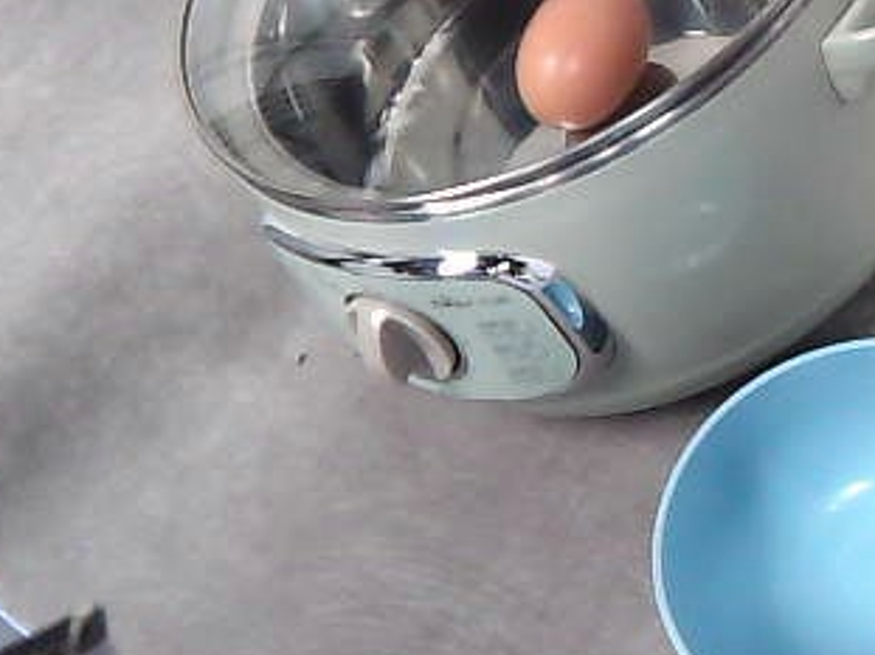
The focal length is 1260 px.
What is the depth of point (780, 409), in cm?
37.4
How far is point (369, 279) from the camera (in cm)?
37.2
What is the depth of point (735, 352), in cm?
39.9
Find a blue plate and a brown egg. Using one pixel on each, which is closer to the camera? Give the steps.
Blue plate: at (845, 507), depth ≈ 38.5 cm
Brown egg: at (583, 49), depth ≈ 43.0 cm
Depths: 38.5 < 43.0
Answer: blue plate
